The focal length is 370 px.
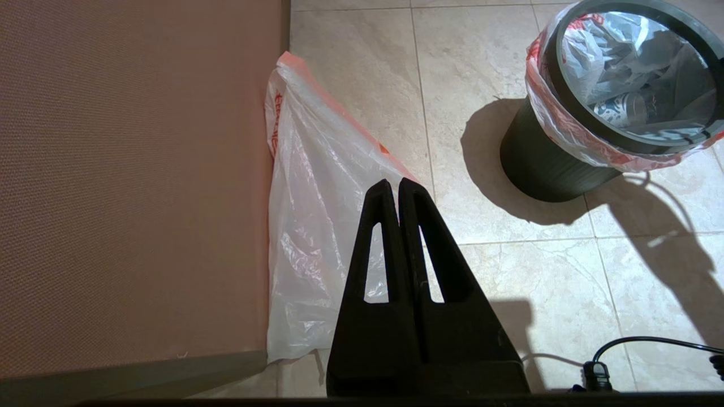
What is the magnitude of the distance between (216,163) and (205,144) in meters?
0.026

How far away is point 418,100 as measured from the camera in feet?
2.666

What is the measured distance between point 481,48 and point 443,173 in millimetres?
341

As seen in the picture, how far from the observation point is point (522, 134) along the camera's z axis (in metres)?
0.653

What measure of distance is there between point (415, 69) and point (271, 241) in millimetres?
546

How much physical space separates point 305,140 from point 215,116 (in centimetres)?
17.4

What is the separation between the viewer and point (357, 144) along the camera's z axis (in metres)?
0.608

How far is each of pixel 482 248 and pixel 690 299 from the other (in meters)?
0.387

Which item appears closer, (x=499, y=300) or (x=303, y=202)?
(x=303, y=202)

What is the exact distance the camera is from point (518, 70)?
85.2 centimetres

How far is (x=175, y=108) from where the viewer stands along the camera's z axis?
0.285 meters

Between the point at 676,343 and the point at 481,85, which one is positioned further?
the point at 481,85

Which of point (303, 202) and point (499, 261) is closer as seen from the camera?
point (303, 202)

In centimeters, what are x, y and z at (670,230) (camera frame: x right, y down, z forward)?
(60.8, 4.6, 71.9)

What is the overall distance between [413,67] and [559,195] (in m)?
0.416

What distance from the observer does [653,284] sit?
68.7 cm

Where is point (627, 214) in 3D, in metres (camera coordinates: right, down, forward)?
(0.532, 0.014, 0.731)

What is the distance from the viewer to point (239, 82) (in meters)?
0.447

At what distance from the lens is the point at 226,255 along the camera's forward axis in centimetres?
37.0

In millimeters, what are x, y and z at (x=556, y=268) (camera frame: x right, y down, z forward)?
(371, 116, 697)

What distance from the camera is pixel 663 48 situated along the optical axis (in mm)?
549
